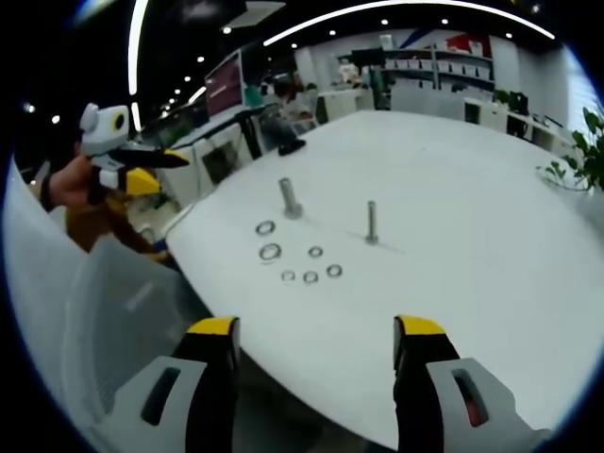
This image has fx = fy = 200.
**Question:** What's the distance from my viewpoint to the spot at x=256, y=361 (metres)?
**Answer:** Estimated at 0.170 m.

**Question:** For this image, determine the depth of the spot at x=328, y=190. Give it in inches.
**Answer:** It's roughly 15.1 in from the lens.

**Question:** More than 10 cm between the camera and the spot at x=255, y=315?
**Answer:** Yes.

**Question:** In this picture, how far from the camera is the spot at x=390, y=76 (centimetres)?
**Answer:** Depth: 315.2 cm.

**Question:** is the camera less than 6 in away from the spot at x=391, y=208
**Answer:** No.

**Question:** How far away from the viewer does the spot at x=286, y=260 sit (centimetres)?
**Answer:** The depth is 27.0 cm.

